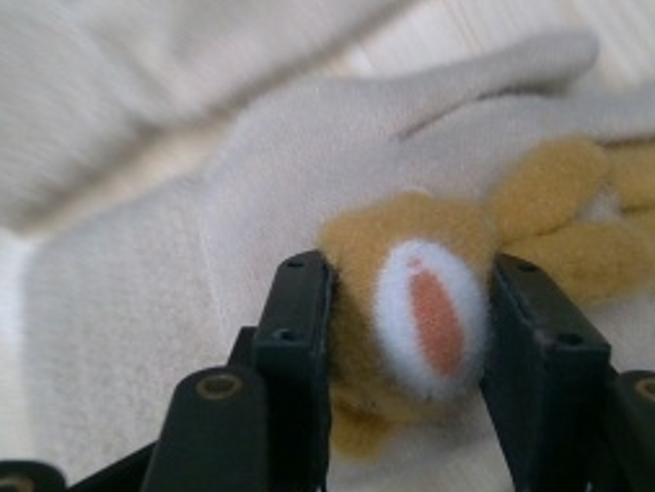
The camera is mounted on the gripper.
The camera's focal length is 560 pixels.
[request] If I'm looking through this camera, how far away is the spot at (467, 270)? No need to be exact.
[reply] 0.08 meters
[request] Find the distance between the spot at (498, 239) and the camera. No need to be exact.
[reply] 0.09 meters
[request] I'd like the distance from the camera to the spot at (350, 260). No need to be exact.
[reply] 0.09 meters
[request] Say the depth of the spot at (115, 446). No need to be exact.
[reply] 0.13 meters
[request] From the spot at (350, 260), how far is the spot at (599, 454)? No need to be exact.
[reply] 0.04 meters
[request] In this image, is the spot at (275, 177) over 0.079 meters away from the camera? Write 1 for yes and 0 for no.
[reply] 1
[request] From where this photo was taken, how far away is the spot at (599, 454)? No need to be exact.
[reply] 0.07 meters
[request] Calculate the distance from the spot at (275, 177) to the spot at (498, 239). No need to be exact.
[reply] 0.04 meters
